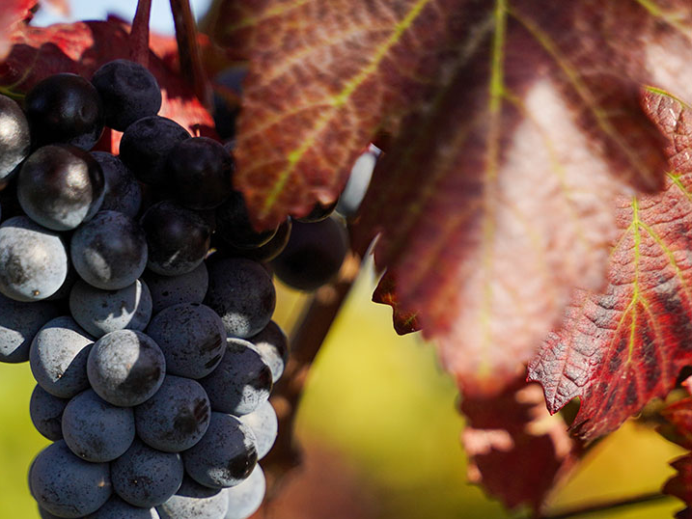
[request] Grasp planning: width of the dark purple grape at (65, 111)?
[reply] I'd put it at 1.3 cm.
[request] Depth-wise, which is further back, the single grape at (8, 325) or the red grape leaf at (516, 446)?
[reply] The red grape leaf is deeper.
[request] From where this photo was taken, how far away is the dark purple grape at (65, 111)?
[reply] I'd say 20.1 cm.
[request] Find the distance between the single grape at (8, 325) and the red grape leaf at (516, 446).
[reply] Somewhere around 13.2 cm.
